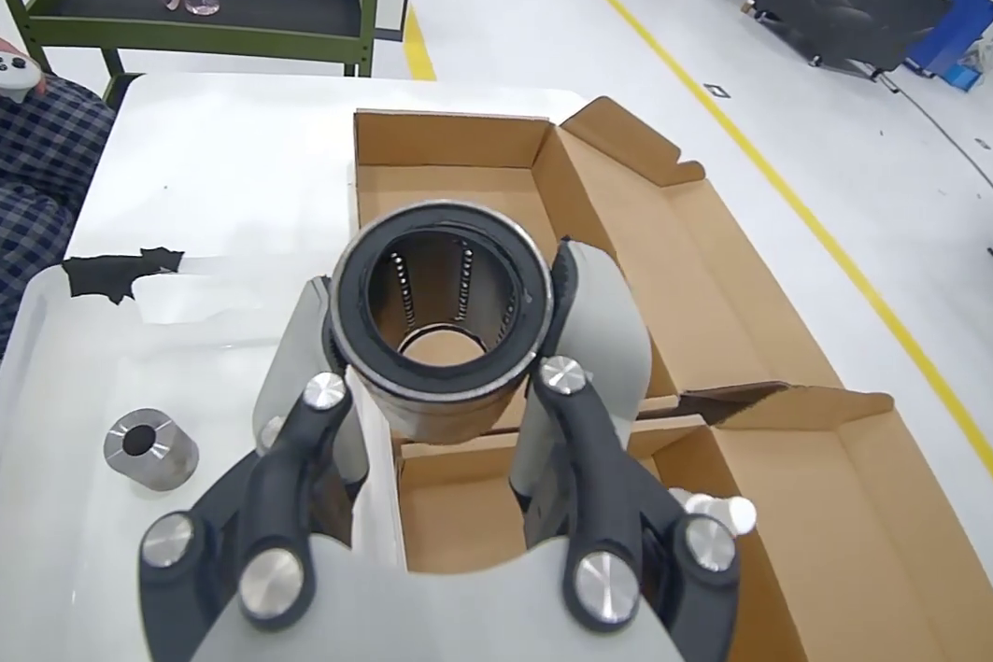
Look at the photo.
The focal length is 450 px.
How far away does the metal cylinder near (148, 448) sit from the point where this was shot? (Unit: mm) It's about 265 mm away.
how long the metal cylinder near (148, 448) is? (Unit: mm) I'd say 58 mm.
